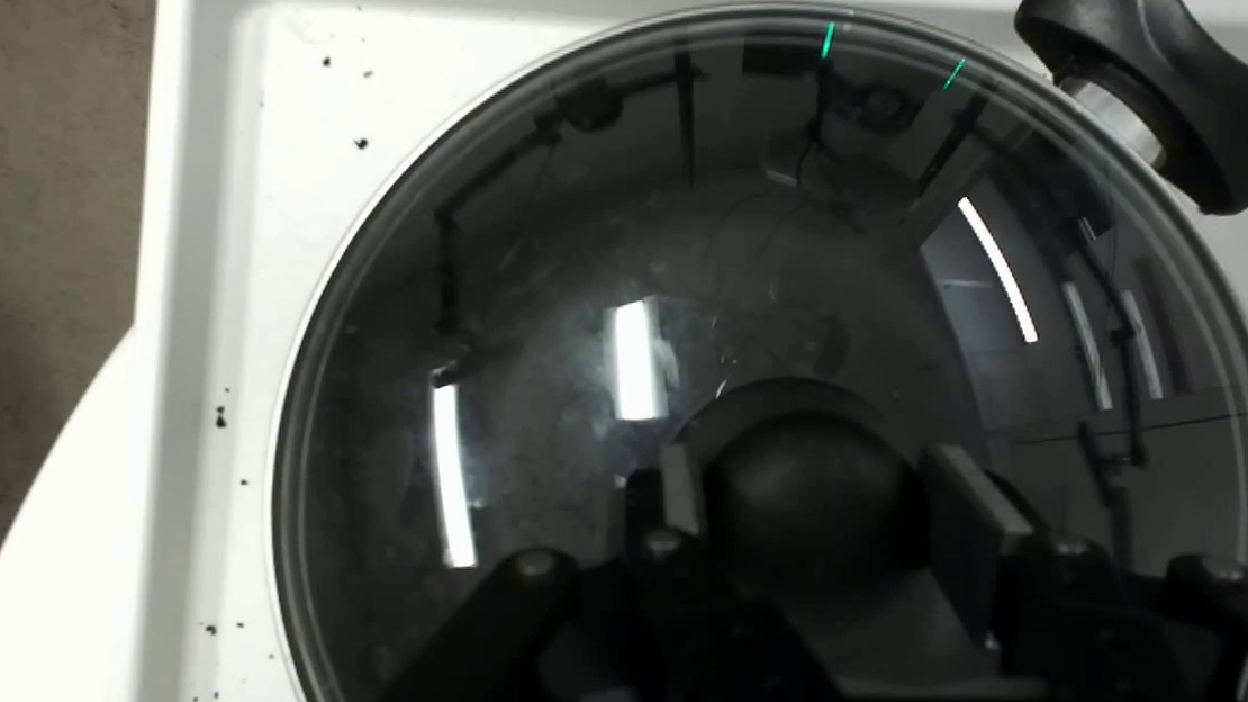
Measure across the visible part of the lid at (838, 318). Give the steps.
True size ≈ 24.0 cm
Edge pixels: (283, 415), (1207, 254)
Size in pixels = √((1207 - 283)² + (415 - 254)²) = 938 px
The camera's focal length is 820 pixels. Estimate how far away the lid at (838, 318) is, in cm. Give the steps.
Depth = focal length × true size / size in pixels = 820 × 24.0 / 938 = 21.0 cm
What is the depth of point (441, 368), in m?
0.221
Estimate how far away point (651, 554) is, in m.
0.122
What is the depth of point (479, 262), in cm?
22.2
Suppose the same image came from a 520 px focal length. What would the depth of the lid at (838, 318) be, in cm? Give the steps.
Depth = focal length × true size / size in pixels = 520 × 24.0 / 938 = 13.3 cm
